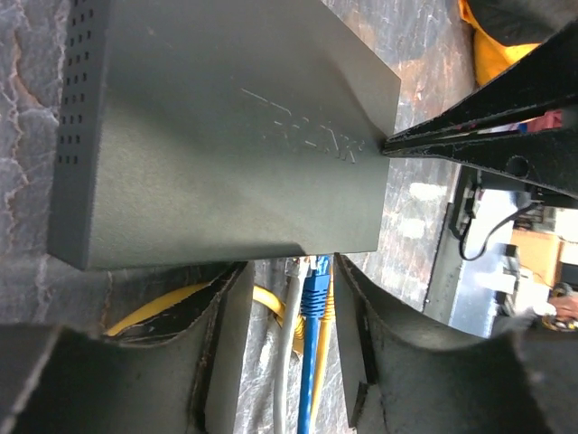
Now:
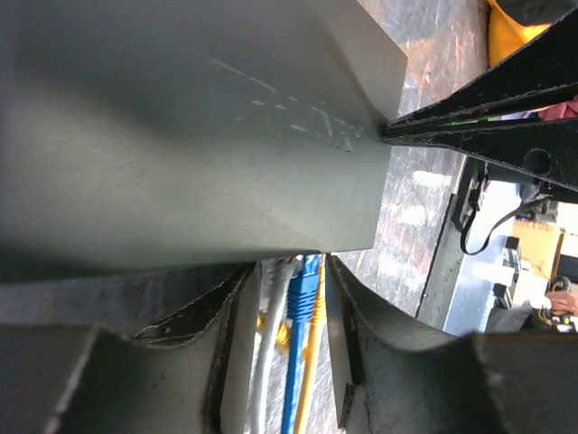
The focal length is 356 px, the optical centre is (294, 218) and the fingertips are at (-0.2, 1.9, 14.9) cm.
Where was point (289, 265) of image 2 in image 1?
[304, 265]
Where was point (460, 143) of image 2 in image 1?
[452, 153]
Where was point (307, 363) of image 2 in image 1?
[318, 360]
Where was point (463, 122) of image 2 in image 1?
[454, 136]
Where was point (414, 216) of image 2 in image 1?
[413, 224]
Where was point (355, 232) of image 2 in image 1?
[361, 235]
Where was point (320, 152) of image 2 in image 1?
[328, 164]
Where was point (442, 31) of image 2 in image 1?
[431, 53]
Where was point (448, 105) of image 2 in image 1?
[440, 122]
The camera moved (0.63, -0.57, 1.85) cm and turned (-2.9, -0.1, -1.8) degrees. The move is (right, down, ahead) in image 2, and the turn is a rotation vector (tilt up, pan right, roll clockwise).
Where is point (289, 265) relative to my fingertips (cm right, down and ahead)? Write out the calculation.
In image 1: (304, 265)
Lens distortion: small
With the camera's turn undone = (304, 265) rotated by (2.9, 0.1, 1.8) degrees = (303, 247)
Shift in y = 247 − 265 = -18 px
Pixels from centre = 247 − 218 = 29 px
Depth = (focal length × move down − pixels from centre × move ahead) / shift = (356 × (-0.57) − 29 × 1.85) / (-18) = (-202.92 − 53.65) / (-18) = -256.57 / (-18) = 14.3 cm
Right of the camera = (x − centre x) × depth / focal length = (289 − 294) × 14.3 / 356 = -0.2 cm
Down from the camera = (y − centre y) × depth / focal length = (265 − 218) × 14.3 / 356 = 1.9 cm
Offset = (right, down, depth) − fingertips = (-0.2, 1.9, 14.3) − (-0.2, 1.9, 14.9) = (0.0, 0.0, -0.6) cm
Between the fingers? yes
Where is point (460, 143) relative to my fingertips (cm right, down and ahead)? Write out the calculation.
In image 1: (452, 153)
Lens distortion: small
With the camera's turn undone = (452, 153) rotated by (2.9, 0.1, 1.8) degrees = (457, 139)
Shift in y = 139 − 143 = -4 px, too small to triangulate
Depth ≈ 13.0 cm
Right of the camera = (x − centre x) × depth / focal length = (460 − 294) × 13.0 / 356 = 6.1 cm
Down from the camera = (y − centre y) × depth / focal length = (143 − 218) × 13.0 / 356 = -2.7 cm
Offset = (right, down, depth) − fingertips = (6.1, -2.7, 13.0) − (-0.2, 1.9, 14.9) = (6.3, -4.6, -1.9) cm
Between the fingers? no
